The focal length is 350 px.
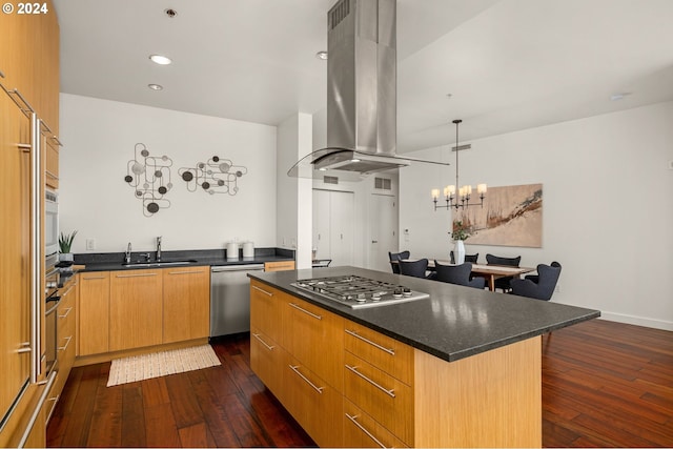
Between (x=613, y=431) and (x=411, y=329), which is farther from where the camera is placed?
(x=613, y=431)

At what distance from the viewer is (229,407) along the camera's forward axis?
2.52 metres

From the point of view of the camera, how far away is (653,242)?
4.45 m

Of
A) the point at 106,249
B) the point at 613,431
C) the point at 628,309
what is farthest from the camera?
the point at 628,309

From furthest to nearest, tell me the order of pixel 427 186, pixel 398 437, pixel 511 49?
pixel 427 186, pixel 511 49, pixel 398 437

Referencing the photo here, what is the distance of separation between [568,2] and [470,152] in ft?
13.2

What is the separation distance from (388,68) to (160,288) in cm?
297

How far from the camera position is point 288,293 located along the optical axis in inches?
88.3

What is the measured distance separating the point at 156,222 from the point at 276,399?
8.44 ft

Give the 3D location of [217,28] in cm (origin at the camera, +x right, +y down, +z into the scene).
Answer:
(-84, -138, 250)

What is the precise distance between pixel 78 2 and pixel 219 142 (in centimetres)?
230

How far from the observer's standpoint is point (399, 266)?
5266 mm

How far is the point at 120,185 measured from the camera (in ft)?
12.9

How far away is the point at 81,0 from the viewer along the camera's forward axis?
218cm

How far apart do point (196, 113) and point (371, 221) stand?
4.80 m

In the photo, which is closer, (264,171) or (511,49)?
(511,49)

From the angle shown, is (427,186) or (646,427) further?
(427,186)

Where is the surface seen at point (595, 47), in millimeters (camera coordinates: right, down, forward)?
(2178, -1484, 2969)

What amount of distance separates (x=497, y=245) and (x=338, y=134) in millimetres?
4600

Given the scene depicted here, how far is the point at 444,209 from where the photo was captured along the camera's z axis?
22.3 ft

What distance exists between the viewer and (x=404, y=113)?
15.5 feet

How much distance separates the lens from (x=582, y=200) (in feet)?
16.4

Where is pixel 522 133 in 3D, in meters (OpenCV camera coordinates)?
(2.96, -1.46, 5.64)
